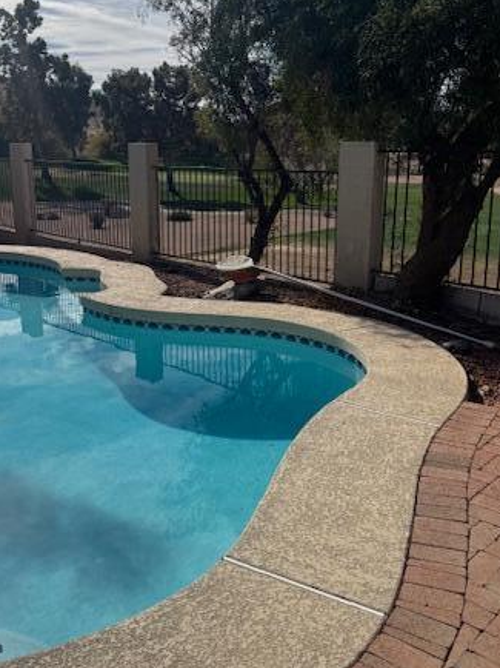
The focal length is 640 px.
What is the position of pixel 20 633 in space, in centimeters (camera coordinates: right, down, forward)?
(-121, 156, 347)

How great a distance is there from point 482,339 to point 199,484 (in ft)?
11.2

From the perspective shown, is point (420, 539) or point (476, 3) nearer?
point (420, 539)

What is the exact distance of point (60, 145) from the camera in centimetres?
4260

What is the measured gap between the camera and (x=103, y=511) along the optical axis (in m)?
4.50

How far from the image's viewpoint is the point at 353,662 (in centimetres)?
239

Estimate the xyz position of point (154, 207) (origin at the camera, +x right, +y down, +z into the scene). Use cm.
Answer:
(-159, -213, 1052)

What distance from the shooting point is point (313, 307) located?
7.92 meters

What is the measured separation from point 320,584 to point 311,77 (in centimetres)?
632

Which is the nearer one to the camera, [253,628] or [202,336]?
[253,628]

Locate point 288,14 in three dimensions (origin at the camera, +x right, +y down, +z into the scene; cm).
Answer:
(48, -399, 771)

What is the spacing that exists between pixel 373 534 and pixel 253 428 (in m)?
2.66

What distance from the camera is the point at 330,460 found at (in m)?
3.92

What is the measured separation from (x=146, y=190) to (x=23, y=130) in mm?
28793

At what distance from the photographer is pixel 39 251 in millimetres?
11230

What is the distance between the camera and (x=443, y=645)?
2473 millimetres

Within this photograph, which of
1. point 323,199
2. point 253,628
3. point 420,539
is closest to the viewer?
point 253,628

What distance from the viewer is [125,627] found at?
8.55 ft

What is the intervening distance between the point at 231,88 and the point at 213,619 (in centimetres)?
802

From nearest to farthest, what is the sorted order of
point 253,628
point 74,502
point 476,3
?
point 253,628 → point 74,502 → point 476,3

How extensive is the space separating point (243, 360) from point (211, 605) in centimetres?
444

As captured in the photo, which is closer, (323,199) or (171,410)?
(171,410)

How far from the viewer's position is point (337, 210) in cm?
792
